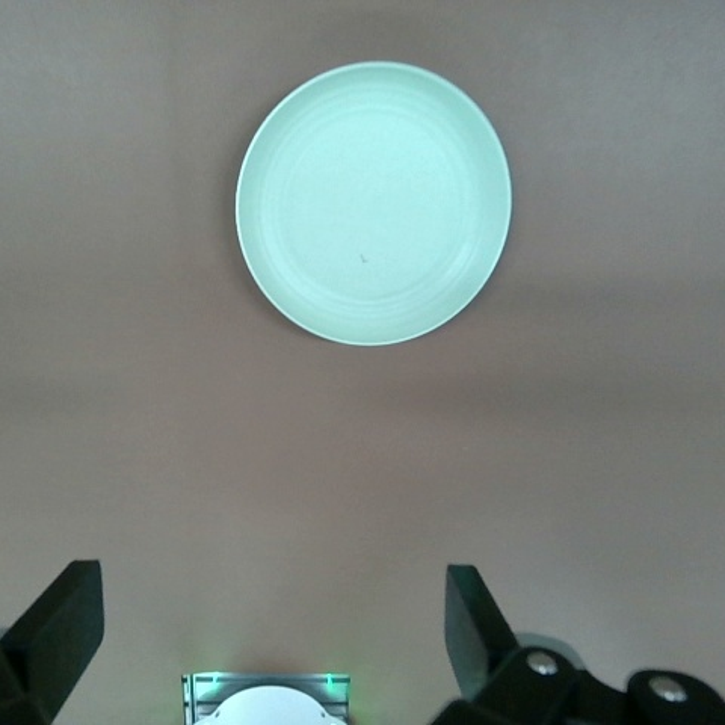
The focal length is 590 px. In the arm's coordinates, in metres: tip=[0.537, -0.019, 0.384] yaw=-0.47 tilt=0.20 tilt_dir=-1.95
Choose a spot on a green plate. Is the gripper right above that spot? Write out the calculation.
Green plate: pixel (376, 189)
Where the gripper would land: (293, 305)
Error right in the image ≈ 0.071 m
Error up in the image ≈ 0.096 m
Image right, in the arm's axes = (cos(yaw), sin(yaw)) = (cos(-0.47), sin(-0.47)) = (0.892, -0.453)
Image up, in the arm's axes = (-sin(yaw), cos(yaw)) = (0.453, 0.892)
Move = error right × image right + error up × image up = 0.071 × (0.892, -0.453) + 0.096 × (0.453, 0.892) = (0.107, 0.053) m
New position = tip + move = (0.537, -0.019) + (0.107, 0.053) = (0.644, 0.034) m
Distance to move = √(0.107² + 0.053²) = 0.119 m
Lined up (within 0.02 m)? 0.119 ≥ 0.02, so no
